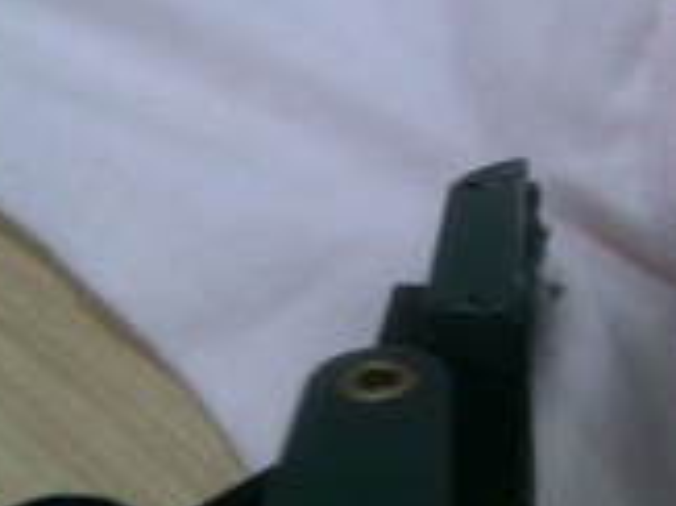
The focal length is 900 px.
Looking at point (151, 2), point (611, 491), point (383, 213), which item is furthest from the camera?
point (151, 2)

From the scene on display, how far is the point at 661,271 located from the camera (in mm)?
93

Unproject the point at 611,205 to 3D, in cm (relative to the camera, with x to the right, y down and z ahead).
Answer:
(3.0, -0.5, 9.6)

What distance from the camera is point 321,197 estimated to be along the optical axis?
4.24 inches

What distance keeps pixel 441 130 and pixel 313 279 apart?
0.077ft

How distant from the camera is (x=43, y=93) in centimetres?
13.4

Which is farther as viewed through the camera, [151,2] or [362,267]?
[151,2]

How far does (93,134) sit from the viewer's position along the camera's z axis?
125 mm

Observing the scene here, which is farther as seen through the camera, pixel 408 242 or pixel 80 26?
pixel 80 26

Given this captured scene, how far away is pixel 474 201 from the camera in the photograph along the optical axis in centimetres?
8.7

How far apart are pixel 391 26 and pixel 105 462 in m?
0.066

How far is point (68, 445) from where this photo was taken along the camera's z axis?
12.2cm

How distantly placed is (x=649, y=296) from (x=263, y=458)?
4.3 centimetres

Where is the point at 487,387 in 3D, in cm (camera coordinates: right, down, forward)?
(1.2, 1.1, 7.2)

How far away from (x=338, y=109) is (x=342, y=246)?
0.021 m

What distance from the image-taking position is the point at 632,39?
108 mm

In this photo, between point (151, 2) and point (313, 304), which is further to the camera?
point (151, 2)

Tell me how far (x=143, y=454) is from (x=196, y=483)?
15 millimetres

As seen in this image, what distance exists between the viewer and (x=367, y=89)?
11.5 cm

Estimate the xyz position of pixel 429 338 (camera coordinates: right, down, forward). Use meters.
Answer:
(0.008, 0.007, 0.073)

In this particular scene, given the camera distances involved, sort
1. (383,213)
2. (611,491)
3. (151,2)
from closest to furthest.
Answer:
(611,491)
(383,213)
(151,2)

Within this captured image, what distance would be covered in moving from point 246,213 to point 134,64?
0.121ft

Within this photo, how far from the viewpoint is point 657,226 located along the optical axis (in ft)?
0.305
